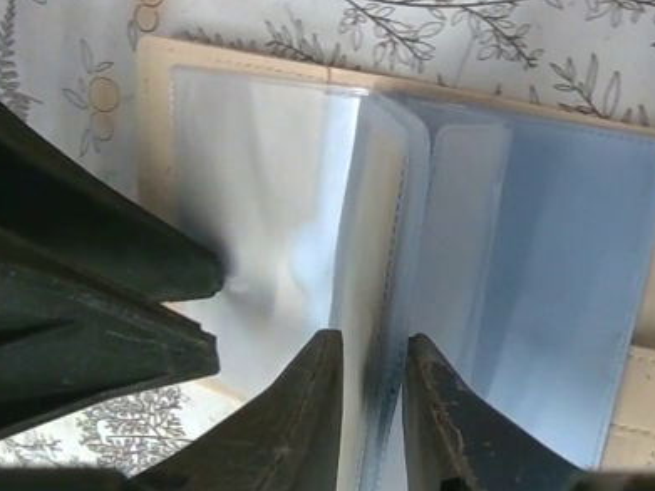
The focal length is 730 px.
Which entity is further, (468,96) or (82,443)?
(82,443)

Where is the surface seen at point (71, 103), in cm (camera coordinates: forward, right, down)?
(23.9, -8.2, -4.6)

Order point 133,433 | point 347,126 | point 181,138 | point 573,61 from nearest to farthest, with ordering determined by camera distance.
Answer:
point 573,61 → point 347,126 → point 181,138 → point 133,433

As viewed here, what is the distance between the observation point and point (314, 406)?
0.333 feet

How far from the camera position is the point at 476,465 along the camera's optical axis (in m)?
0.077

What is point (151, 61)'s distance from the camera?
218mm

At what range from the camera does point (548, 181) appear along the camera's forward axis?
0.540 feet

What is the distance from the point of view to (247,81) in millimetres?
199

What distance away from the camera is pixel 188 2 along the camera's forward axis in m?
0.208

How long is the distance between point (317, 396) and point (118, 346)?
0.286 feet

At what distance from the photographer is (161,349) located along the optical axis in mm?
180

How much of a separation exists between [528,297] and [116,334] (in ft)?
0.323

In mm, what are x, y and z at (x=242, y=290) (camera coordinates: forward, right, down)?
(215, -25, 13)

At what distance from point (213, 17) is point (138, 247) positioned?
0.067 metres

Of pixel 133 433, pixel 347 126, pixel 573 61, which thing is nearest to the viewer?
pixel 573 61

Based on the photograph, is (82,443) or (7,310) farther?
(82,443)

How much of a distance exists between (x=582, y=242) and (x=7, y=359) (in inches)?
5.38

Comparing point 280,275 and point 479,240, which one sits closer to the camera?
point 479,240

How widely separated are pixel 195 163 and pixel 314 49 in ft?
0.165

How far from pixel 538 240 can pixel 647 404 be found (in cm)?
4.6

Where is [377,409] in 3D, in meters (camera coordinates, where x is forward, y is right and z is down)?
(0.154, 0.011, 0.035)

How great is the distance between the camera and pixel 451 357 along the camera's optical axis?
174mm

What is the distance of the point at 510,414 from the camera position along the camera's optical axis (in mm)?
177
